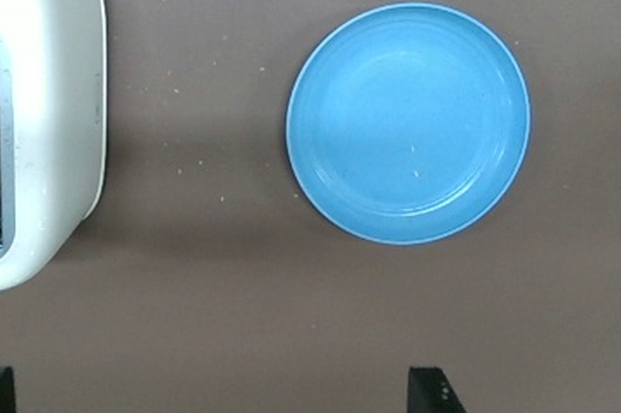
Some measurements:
**Question:** In the camera's view, shifting the gripper which way, left or right, would narrow the sideways gap to the white toaster?
**Answer:** left

**Question:** Sweeping left in the camera image, does the gripper travel away from or toward the white toaster?
**Answer:** toward

